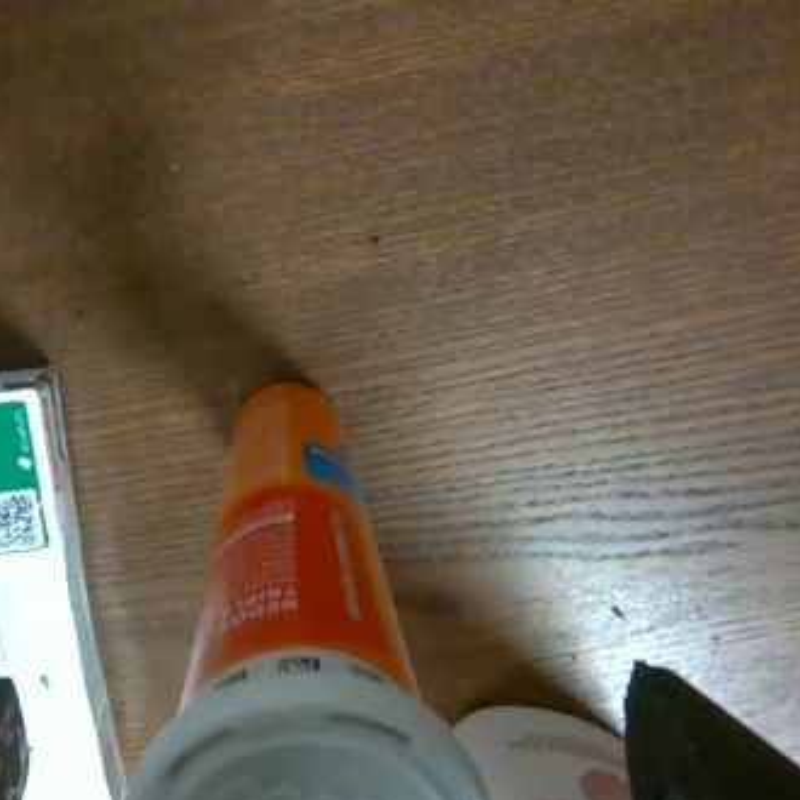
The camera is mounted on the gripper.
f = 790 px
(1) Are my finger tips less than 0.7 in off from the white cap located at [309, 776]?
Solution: no
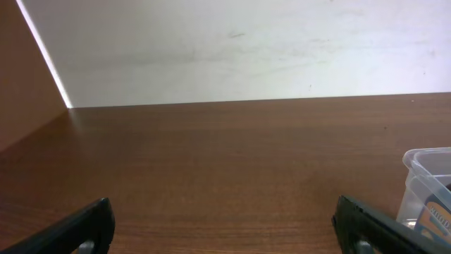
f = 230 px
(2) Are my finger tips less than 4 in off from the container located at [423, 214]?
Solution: no
